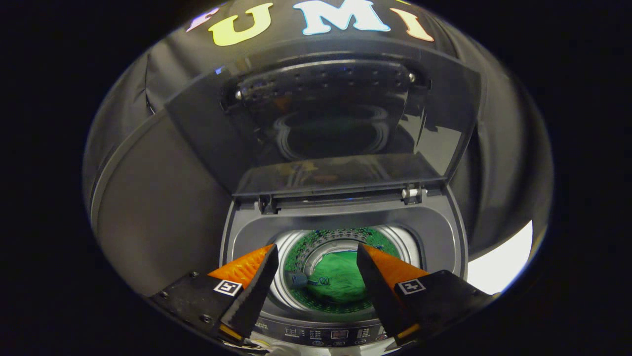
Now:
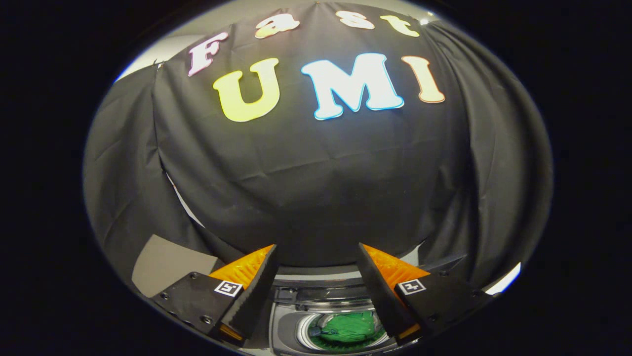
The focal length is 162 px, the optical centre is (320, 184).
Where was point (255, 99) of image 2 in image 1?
[247, 28]
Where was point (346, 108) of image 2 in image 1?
[334, 27]
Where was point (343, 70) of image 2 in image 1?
[332, 6]
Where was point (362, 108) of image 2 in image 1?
[349, 28]
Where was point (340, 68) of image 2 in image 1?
[330, 4]
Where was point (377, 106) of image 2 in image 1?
[364, 27]
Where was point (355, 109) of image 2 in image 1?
[343, 28]
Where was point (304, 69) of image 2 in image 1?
[296, 6]
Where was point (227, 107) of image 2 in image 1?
[218, 38]
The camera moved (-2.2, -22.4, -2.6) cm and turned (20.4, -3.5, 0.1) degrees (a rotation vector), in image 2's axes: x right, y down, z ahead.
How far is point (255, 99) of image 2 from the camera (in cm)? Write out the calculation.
Match in image 1: (247, 28)
Lens distortion: too large to triangulate
Depth by eye ≈ 55.4 cm
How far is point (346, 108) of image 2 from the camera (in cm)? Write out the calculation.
Match in image 1: (334, 27)
Lens distortion: too large to triangulate
Depth by eye ≈ 54.9 cm
